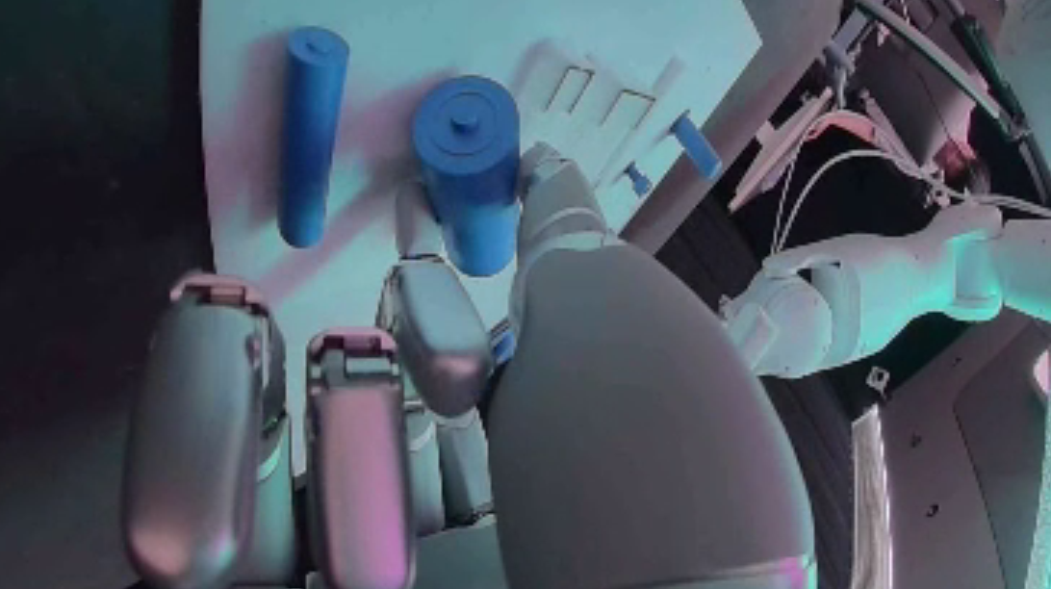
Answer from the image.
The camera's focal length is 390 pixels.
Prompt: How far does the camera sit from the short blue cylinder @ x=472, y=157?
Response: 11.0 cm

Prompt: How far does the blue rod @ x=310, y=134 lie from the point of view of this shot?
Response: 8.0 cm

